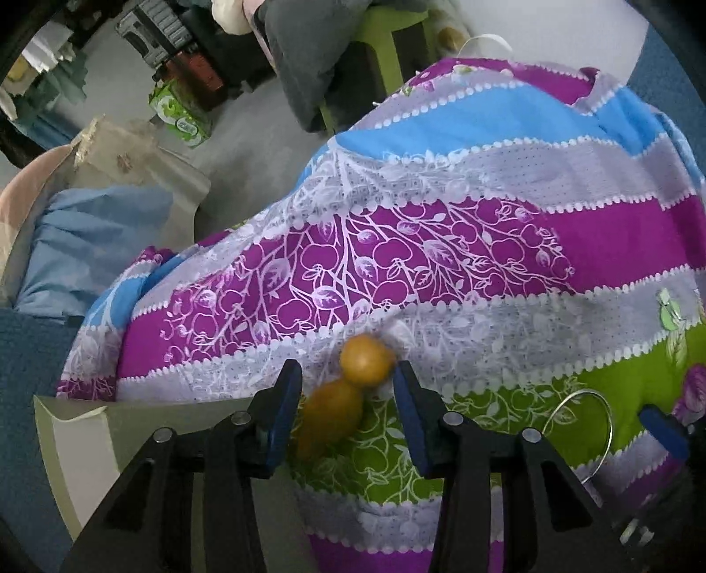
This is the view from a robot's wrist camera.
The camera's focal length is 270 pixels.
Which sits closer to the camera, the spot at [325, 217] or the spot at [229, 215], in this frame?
The spot at [325, 217]

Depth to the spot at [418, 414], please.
8.0cm

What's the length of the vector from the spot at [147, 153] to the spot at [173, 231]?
22.4cm

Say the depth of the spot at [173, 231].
51.7cm

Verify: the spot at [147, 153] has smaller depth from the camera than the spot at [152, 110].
Yep

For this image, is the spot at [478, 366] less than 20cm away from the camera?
Yep

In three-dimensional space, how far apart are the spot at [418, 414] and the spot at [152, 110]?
241.3cm

